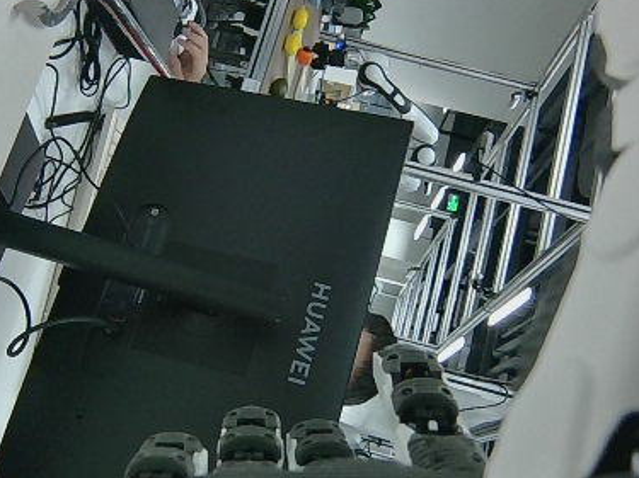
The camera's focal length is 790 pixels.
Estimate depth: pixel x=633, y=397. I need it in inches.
about 3.9 in
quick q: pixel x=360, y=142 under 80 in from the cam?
yes
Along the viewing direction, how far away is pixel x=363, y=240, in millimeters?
about 823 mm
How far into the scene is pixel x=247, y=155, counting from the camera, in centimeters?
about 87.2 cm
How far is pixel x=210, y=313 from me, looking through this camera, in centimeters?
about 79.8 cm
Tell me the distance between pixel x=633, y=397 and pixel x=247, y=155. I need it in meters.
about 0.789 m
